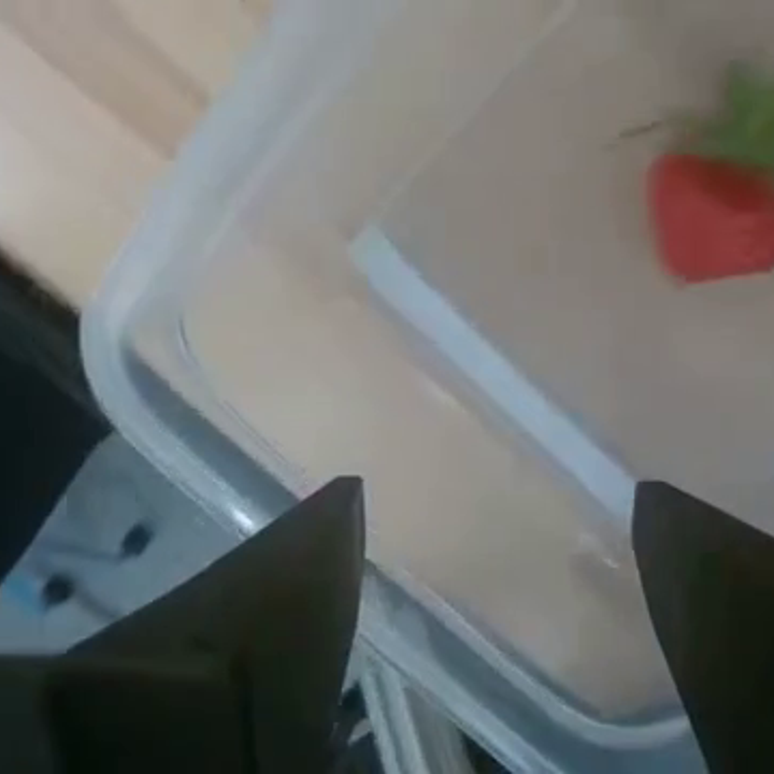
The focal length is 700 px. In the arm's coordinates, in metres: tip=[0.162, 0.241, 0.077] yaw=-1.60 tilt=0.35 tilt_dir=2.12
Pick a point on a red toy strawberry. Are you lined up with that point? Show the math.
Red toy strawberry: at (729, 201)
Spot straight below the gripper: (586, 296)
Error right in the picture ≈ 0.029 m
Error up in the picture ≈ 0.028 m
Picture right, in the arm's axes = (cos(yaw), sin(yaw)) = (cos(-1.60), sin(-1.60)) = (-0.029, -1.000)
Picture up, in the arm's axes = (-sin(yaw), cos(yaw)) = (1.000, -0.029)
Move = error right × picture right + error up × picture up = 0.029 × (-0.029, -1.000) + 0.028 × (1.000, -0.029) = (0.027, -0.030) m
New position = tip + move = (0.162, 0.241) + (0.027, -0.030) = (0.189, 0.211) m
Length of the move = √(0.027² + (-0.030)²) = 0.040 m
Lined up (within 0.02 m)? 0.040 ≥ 0.02, so no
